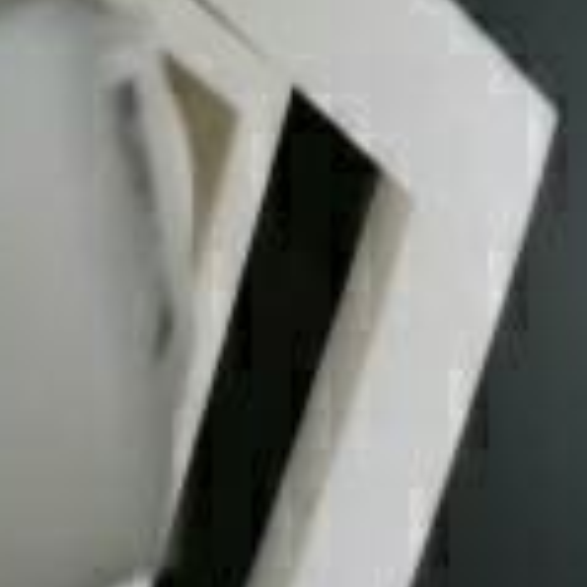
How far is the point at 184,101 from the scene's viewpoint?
13.7cm

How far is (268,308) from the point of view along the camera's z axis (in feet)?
0.52

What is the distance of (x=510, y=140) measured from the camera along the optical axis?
0.13 meters

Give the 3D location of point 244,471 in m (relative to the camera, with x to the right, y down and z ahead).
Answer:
(-0.010, 0.021, 0.162)

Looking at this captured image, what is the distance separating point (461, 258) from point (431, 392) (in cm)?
1.5

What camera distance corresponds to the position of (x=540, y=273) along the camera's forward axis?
0.551 ft

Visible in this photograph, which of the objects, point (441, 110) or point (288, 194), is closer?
point (441, 110)

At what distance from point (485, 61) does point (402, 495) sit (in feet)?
0.15

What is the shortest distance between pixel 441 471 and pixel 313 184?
1.65 inches

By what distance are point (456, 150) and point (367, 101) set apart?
0.055 feet

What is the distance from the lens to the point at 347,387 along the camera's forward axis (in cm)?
13.8

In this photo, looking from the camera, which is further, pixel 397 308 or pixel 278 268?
pixel 278 268

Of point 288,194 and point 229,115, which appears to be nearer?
point 229,115

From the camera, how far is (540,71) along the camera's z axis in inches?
6.43

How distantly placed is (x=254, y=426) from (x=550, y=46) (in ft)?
0.25

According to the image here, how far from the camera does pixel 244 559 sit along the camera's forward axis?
16.3 cm

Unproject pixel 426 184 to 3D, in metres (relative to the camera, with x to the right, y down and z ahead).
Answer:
(0.022, -0.010, 0.128)

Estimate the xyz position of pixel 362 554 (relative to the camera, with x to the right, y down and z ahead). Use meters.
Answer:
(0.012, 0.026, 0.139)

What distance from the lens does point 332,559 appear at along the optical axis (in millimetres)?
139

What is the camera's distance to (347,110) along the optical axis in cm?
12.3
